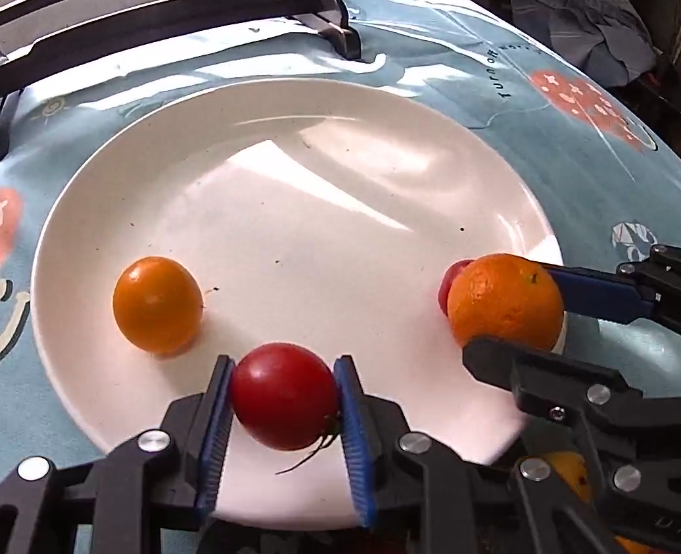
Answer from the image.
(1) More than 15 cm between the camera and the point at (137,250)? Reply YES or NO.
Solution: YES
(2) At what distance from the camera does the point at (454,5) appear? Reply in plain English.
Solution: Depth: 46.1 cm.
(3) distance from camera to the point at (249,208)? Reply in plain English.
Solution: Maybe 21.5 cm.
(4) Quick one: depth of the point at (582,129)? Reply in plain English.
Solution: Depth: 30.5 cm.
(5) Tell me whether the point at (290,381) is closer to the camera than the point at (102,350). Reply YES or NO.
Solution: YES
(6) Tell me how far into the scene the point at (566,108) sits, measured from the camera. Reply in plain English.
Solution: The camera is 32.4 cm from the point at (566,108).
